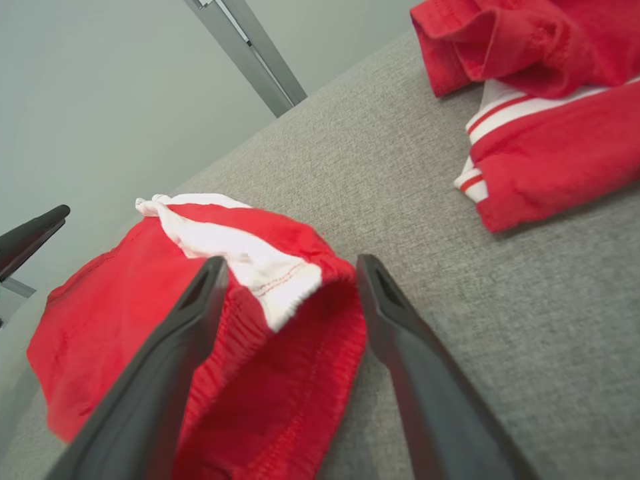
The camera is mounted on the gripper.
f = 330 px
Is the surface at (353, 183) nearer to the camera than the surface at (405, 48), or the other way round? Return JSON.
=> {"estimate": "surface at (353, 183)"}
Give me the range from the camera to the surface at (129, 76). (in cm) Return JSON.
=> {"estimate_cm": 50.8}
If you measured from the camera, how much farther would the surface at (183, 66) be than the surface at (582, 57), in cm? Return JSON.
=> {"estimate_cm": 39.8}
